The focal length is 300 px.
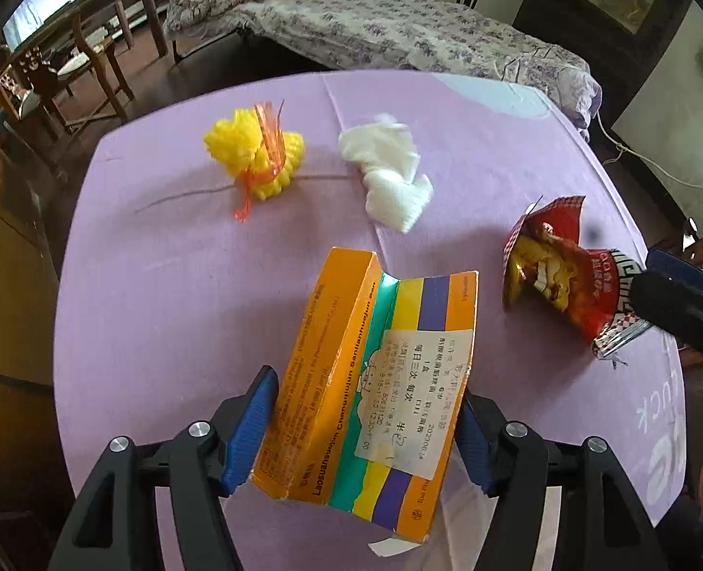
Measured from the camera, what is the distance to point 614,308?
0.095 m

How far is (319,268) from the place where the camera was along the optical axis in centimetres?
14.3

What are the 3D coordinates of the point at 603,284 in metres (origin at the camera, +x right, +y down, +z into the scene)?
(0.116, -0.002, 0.101)

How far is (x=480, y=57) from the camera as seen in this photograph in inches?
19.46

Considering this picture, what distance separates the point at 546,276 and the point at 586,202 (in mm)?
128

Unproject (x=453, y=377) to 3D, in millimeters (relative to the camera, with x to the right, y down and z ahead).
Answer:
(32, 29, 88)

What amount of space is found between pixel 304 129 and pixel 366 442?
0.186 metres

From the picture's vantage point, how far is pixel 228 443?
2.63 inches

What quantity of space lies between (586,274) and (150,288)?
22.3 cm

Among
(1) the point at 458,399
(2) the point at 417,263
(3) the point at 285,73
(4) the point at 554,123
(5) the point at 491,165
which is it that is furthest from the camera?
(3) the point at 285,73

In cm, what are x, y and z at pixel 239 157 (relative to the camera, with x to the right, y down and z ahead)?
(-5.4, -6.2, 12.6)

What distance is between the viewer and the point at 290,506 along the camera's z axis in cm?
10.3

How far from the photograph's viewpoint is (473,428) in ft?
0.248

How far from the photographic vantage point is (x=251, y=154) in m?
0.125

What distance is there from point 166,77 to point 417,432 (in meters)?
1.748

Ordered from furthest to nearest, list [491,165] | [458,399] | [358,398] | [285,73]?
1. [285,73]
2. [491,165]
3. [358,398]
4. [458,399]

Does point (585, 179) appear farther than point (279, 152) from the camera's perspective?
Yes

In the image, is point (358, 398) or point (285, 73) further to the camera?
point (285, 73)

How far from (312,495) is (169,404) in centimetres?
8.1

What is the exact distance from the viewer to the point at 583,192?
0.183m

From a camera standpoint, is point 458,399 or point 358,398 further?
point 358,398

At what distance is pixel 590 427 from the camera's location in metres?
0.118

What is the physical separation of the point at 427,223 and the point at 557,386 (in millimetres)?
117
